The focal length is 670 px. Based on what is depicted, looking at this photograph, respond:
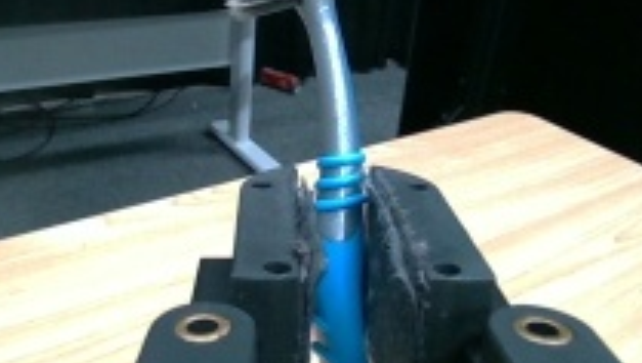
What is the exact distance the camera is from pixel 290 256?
0.272 feet

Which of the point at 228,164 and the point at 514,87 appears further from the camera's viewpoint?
the point at 228,164

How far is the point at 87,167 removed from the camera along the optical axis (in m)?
1.735

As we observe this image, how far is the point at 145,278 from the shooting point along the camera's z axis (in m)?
0.352

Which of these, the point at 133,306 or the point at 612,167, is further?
the point at 612,167

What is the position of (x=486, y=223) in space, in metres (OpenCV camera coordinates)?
(0.107, 0.027, 0.443)

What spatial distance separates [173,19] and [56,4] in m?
0.305

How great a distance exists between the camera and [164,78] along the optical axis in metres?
2.143

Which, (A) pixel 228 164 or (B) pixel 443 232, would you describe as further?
(A) pixel 228 164

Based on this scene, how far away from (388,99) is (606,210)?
6.585 feet

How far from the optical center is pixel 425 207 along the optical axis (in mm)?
95

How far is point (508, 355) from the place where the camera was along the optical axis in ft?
0.226

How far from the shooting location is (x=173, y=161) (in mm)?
1826

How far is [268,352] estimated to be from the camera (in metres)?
0.079

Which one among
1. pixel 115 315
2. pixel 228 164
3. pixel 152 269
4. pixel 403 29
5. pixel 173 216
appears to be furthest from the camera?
pixel 403 29

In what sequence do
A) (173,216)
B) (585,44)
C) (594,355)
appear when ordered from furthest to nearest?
(585,44) → (173,216) → (594,355)

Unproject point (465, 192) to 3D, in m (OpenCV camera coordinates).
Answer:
(0.100, 0.008, 0.476)

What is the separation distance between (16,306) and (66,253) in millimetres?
48

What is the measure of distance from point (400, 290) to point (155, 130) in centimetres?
196.2

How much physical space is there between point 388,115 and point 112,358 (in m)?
2.097

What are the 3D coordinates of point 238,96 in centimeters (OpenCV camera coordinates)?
(-23.1, -23.1, 182.4)

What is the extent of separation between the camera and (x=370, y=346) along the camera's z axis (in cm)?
9.8

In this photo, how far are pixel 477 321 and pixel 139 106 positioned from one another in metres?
2.141
